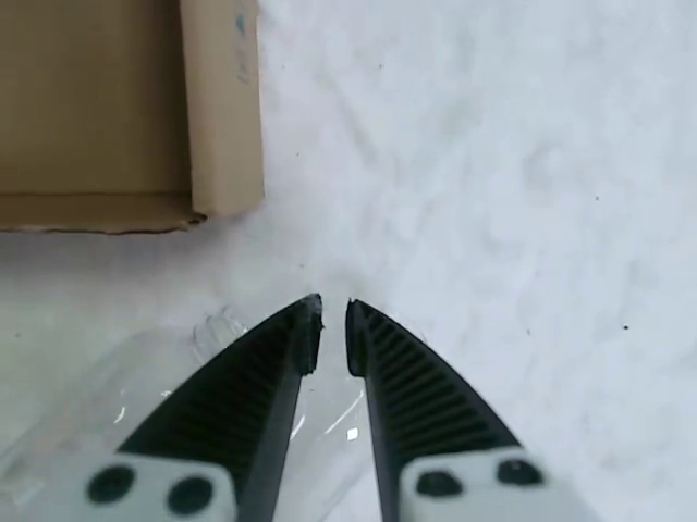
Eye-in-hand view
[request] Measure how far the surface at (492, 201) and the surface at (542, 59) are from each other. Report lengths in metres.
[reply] Estimated: 0.045 metres.
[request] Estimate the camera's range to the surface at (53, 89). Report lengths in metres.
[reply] Estimated at 0.155 metres.
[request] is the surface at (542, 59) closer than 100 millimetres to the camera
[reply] Nope.
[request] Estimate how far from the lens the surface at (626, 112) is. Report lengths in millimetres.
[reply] It's roughly 151 millimetres from the lens.
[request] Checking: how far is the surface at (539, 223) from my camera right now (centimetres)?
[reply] The camera is 15.8 centimetres from the surface at (539, 223).
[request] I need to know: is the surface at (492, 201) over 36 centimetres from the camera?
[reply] Nope.
